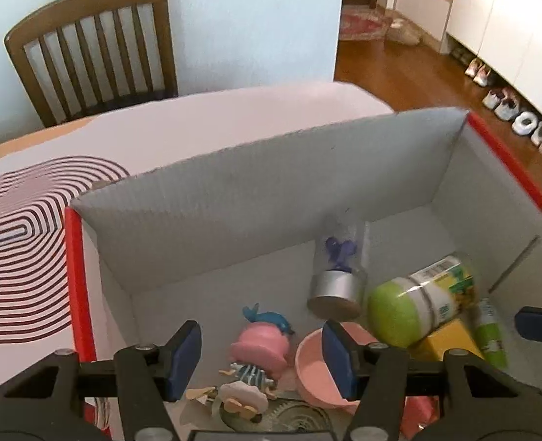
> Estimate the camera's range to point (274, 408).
20.2 centimeters.
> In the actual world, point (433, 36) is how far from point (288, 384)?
265.0 centimeters.
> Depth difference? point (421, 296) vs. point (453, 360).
13.0 centimeters.
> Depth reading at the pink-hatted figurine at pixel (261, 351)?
21.0 centimeters.
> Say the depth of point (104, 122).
39.9 centimeters.
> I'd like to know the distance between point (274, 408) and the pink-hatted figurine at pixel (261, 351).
3.8 centimeters.
